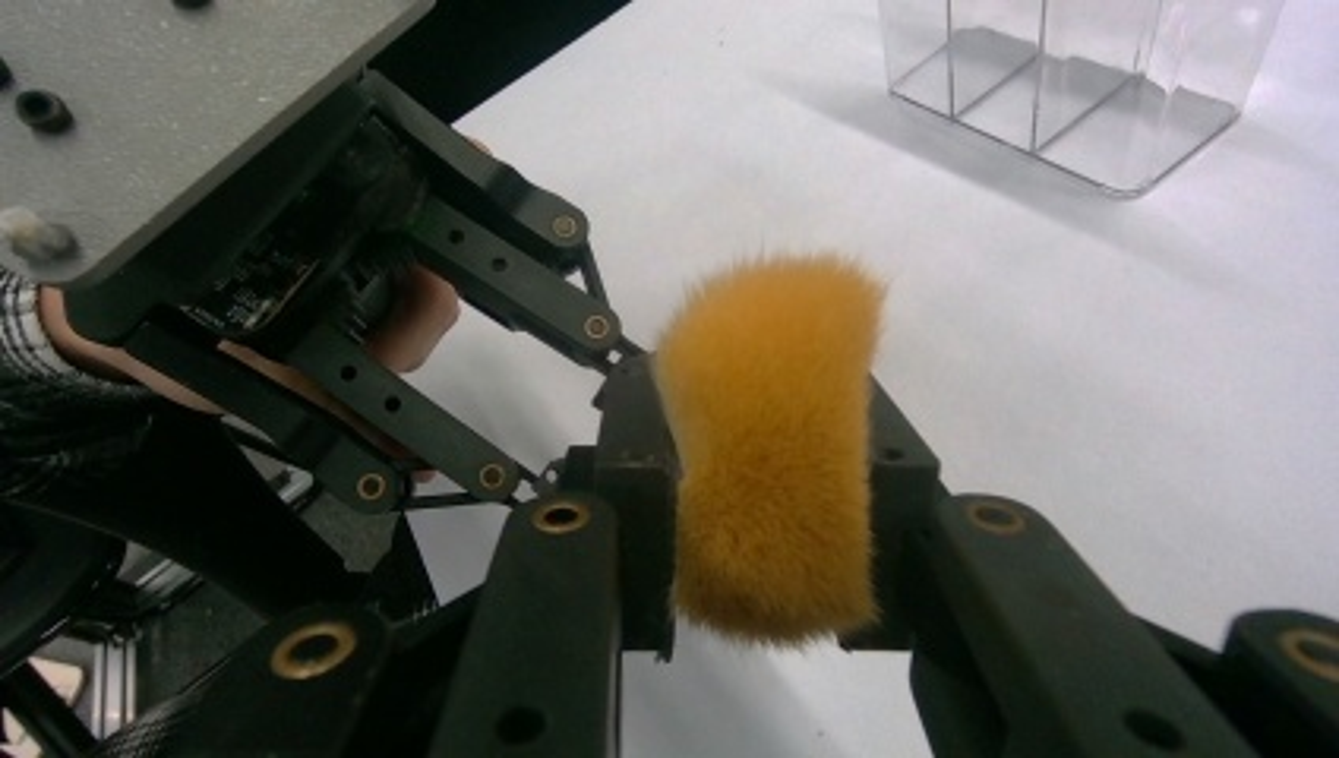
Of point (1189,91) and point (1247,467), point (1247,467) is lower.
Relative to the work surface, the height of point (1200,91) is two centimetres.
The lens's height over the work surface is twenty-one centimetres.
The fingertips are twelve centimetres off the work surface.
